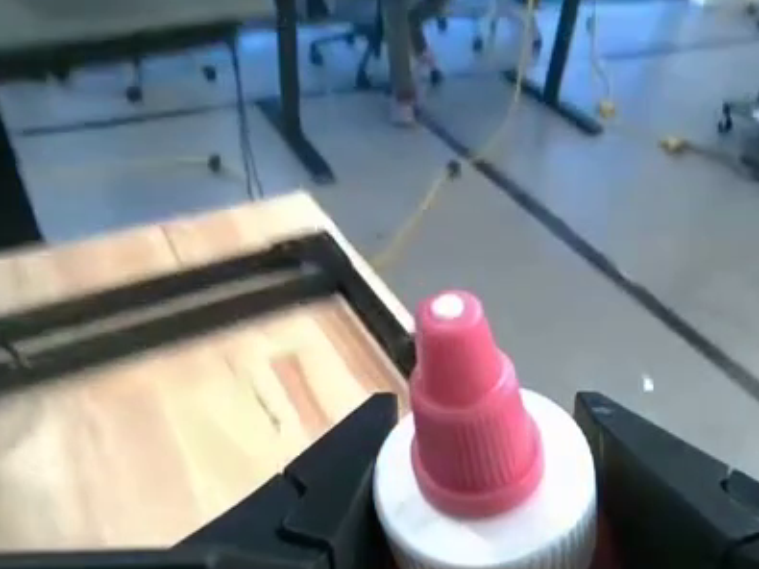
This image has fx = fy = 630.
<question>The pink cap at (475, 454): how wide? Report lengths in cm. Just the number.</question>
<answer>1.2</answer>
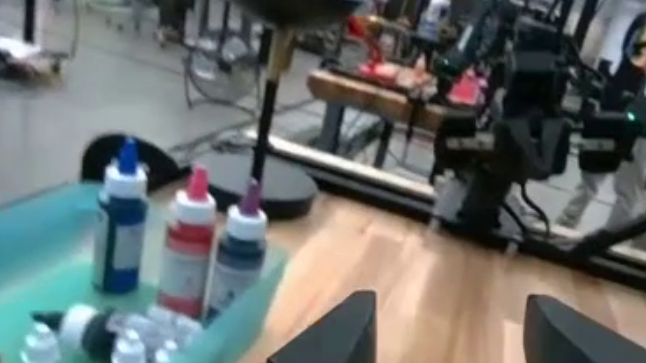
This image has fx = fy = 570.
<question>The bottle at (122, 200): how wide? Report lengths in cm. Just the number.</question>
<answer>3.2</answer>
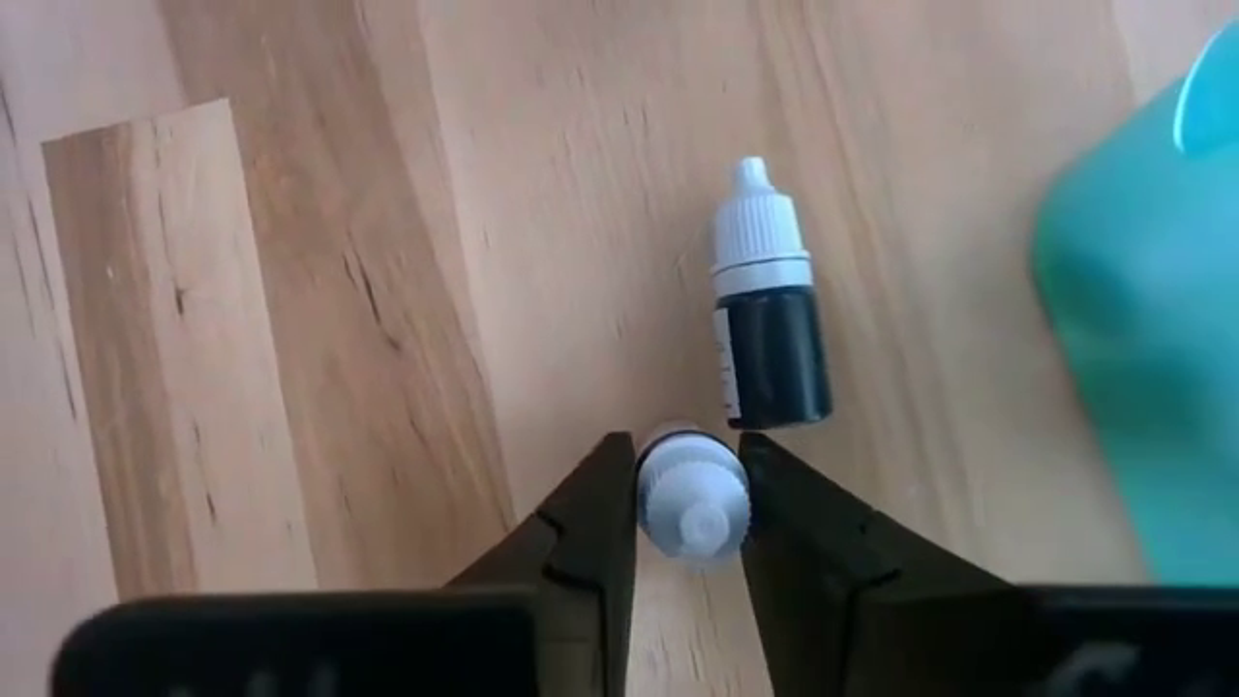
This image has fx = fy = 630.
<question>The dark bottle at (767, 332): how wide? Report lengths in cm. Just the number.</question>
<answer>1.6</answer>
